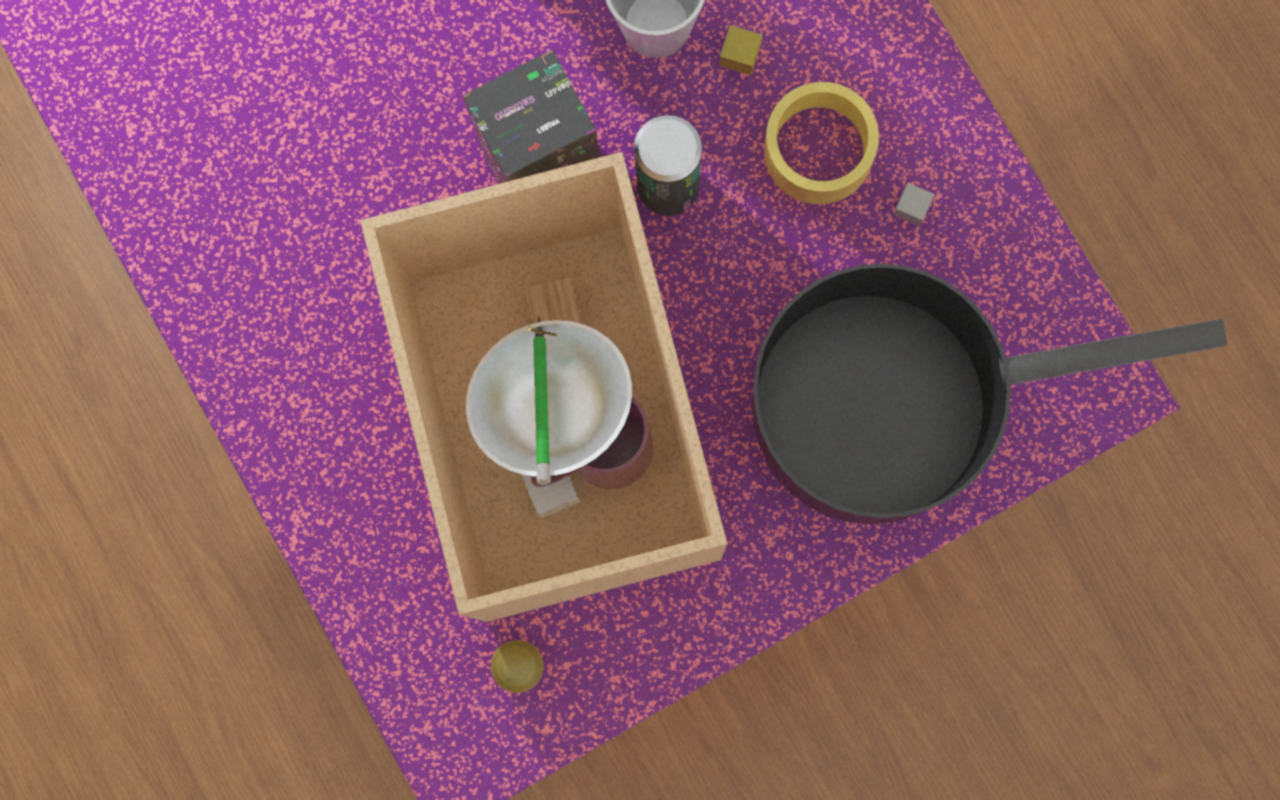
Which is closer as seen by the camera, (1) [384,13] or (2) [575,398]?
(2) [575,398]

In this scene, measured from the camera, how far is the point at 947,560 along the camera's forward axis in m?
2.483

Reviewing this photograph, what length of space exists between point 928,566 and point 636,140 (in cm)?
98.5

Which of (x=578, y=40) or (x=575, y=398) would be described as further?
(x=578, y=40)

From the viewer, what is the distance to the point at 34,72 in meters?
1.803

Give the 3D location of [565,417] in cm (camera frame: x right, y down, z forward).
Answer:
(-5.8, 1.4, 164.3)

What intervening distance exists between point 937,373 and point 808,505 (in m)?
0.155

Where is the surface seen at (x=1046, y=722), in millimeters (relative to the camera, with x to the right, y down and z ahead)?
(475, 377, 2457)

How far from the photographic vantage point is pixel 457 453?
175.1 cm

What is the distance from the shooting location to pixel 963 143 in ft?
5.840

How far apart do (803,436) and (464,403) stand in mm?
284

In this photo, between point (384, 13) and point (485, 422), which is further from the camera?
point (384, 13)

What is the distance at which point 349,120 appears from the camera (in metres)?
1.792

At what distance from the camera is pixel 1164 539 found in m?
2.482

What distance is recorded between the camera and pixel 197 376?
5.794 ft

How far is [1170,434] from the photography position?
2.498 metres

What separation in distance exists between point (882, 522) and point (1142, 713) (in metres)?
0.873
